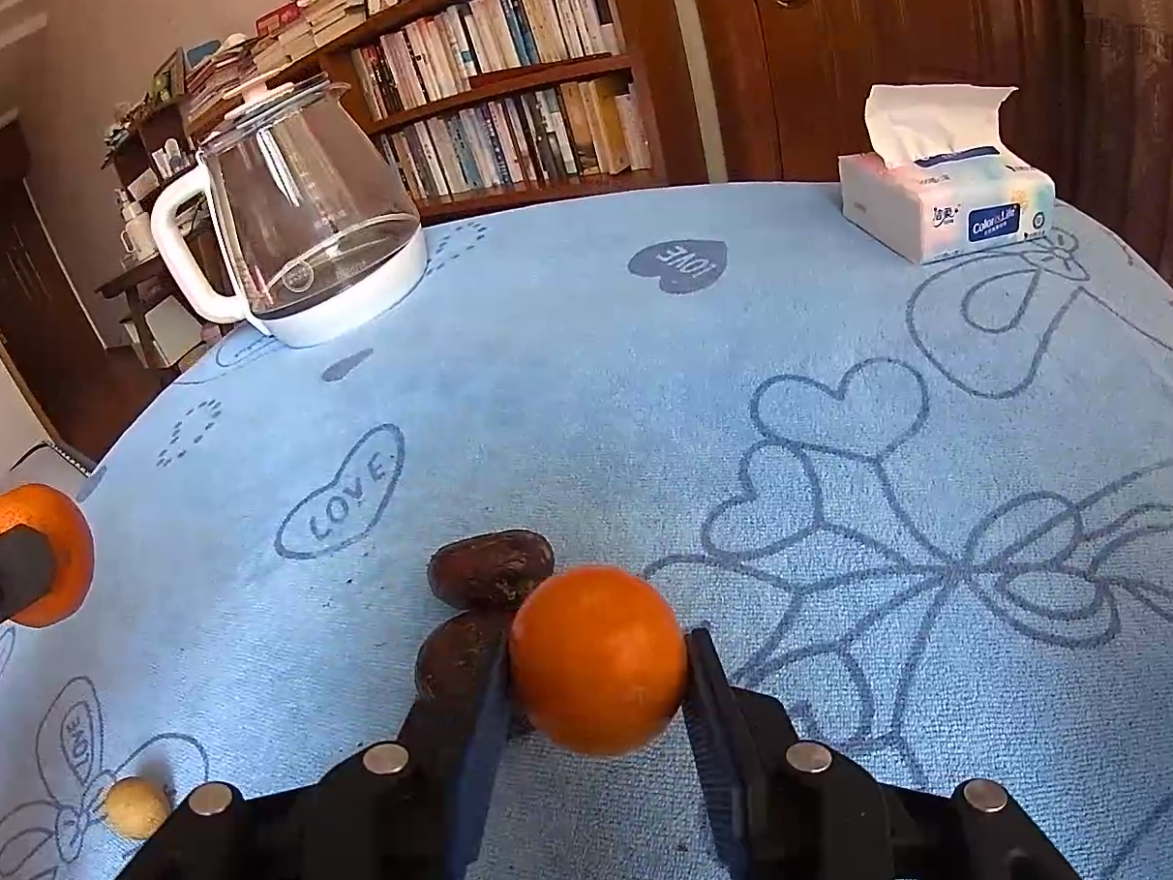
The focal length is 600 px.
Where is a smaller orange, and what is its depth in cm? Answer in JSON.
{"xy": [595, 643], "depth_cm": 10.4}
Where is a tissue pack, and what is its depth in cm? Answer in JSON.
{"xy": [939, 189], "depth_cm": 26.4}
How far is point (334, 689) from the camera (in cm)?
18.8
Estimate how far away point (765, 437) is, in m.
0.223
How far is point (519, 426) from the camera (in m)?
0.265
